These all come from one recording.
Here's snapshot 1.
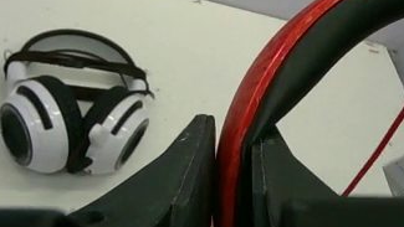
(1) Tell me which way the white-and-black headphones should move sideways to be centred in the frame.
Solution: right
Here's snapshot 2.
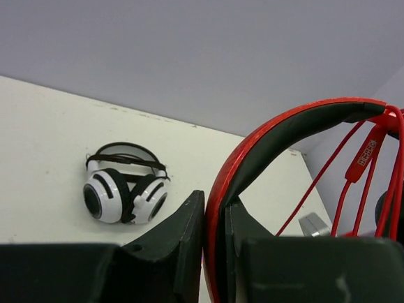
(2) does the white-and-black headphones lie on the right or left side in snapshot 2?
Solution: left
